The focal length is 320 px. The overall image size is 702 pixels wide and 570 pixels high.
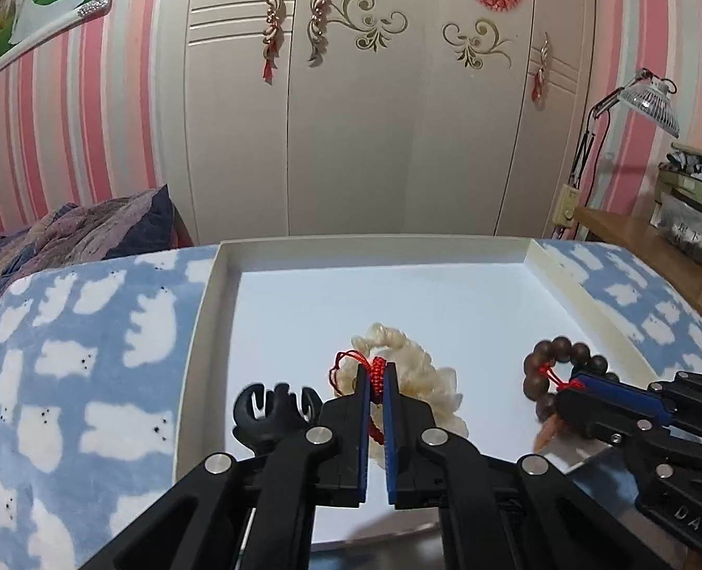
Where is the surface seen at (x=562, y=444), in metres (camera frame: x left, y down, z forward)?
(-0.139, 0.106, 0.161)

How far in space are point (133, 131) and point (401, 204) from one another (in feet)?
4.514

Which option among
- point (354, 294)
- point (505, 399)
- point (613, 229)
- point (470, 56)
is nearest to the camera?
point (505, 399)

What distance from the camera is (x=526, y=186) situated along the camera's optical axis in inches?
42.66

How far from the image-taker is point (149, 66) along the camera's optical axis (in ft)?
3.422

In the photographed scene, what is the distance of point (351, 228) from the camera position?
1076 millimetres

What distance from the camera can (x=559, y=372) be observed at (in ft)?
0.706

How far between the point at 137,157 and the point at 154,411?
5.427 ft

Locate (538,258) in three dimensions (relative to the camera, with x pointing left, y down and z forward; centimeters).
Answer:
(-21.2, -3.2, 32.3)

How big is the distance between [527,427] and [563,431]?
0.095 ft

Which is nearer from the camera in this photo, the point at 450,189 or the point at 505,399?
the point at 505,399

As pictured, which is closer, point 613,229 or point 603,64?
point 613,229

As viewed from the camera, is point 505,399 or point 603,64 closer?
point 505,399

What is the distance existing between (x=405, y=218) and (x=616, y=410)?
3.286 ft

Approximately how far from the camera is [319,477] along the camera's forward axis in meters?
0.067

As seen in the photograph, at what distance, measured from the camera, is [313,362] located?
218 mm

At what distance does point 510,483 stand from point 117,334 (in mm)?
285

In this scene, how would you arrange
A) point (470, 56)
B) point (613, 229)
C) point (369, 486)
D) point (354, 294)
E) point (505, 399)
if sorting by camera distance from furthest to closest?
point (470, 56)
point (613, 229)
point (354, 294)
point (505, 399)
point (369, 486)

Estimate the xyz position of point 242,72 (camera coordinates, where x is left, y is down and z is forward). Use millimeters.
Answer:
(318, -604, 741)

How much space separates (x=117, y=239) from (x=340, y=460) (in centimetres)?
103.2

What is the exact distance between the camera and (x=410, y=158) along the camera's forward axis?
3.153 feet

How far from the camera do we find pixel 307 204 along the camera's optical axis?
1012 millimetres

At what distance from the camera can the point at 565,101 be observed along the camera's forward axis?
0.930 metres
